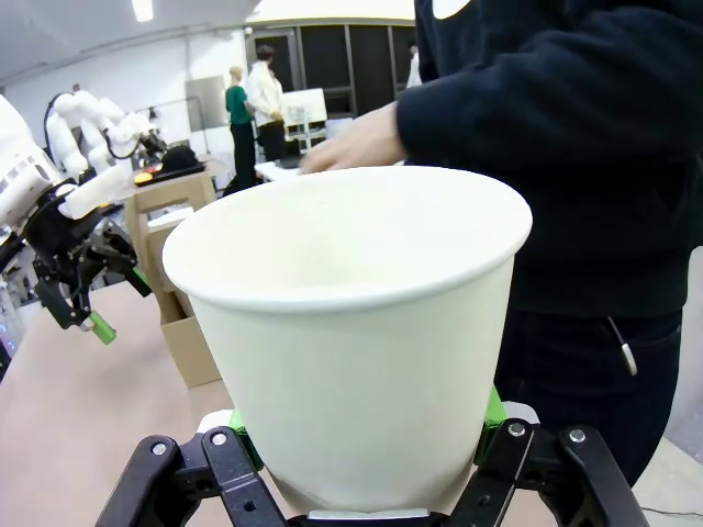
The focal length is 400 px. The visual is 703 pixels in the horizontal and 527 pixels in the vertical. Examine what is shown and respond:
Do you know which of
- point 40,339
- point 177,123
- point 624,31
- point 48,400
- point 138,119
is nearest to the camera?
point 624,31

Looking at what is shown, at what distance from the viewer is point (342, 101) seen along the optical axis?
6.318m

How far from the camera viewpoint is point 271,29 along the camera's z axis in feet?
17.717

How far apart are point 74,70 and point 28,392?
6164mm

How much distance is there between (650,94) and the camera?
0.187 metres

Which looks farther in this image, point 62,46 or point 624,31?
point 62,46

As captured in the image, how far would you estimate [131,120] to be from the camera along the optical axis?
1783mm

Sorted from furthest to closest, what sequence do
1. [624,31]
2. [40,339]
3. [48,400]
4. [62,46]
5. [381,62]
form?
1. [381,62]
2. [62,46]
3. [40,339]
4. [48,400]
5. [624,31]

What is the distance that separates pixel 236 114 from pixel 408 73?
3.891 metres

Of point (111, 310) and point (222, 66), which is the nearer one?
point (111, 310)

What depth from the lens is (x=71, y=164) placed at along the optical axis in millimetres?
1614

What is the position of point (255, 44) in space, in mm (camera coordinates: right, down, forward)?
(-1504, -3539, 5416)

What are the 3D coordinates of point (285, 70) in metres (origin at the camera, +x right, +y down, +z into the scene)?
(-1.063, -3.189, 5.752)

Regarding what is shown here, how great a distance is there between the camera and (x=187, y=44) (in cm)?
498.5

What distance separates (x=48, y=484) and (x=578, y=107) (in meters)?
0.579

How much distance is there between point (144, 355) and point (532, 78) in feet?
1.843

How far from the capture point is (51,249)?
34.3 centimetres

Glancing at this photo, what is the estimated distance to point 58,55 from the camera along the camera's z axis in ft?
12.456

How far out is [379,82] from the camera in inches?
254.37

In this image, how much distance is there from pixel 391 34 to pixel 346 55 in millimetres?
996

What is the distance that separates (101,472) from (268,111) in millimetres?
3906

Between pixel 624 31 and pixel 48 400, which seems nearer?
pixel 624 31

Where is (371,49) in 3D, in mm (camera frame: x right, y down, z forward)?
(342, -3829, 6184)
